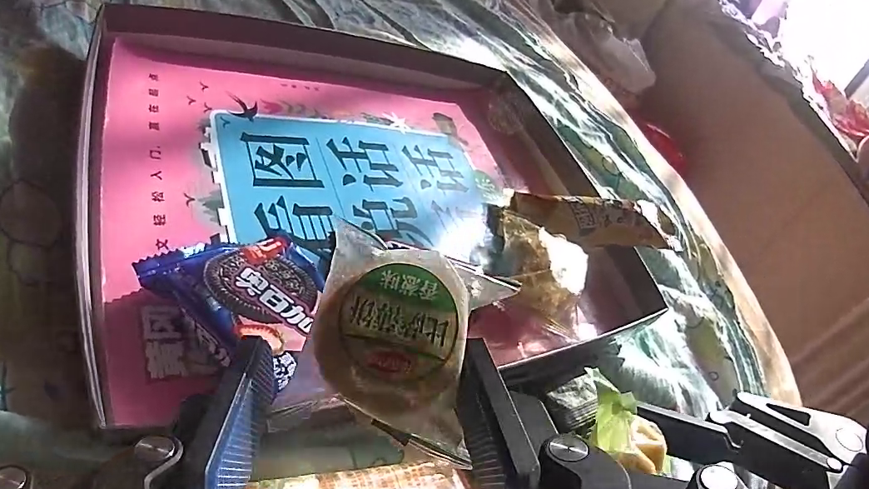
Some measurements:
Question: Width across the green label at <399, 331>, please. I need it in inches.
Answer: 1.0 in

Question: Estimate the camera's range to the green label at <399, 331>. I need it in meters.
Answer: 0.108 m

